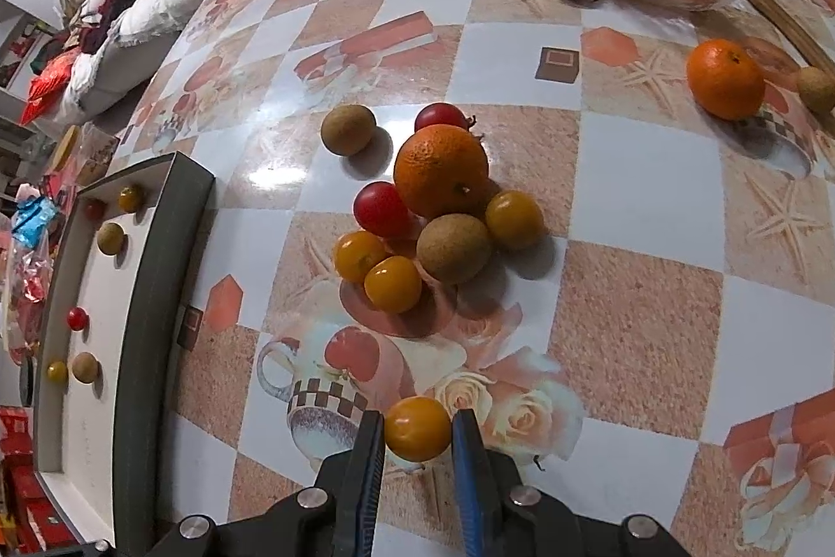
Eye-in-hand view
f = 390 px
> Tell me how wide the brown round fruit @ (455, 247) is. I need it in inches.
1.0
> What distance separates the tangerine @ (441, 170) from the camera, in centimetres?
12.8
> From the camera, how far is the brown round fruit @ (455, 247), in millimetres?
132
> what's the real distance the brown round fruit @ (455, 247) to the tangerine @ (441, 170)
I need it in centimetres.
2.8
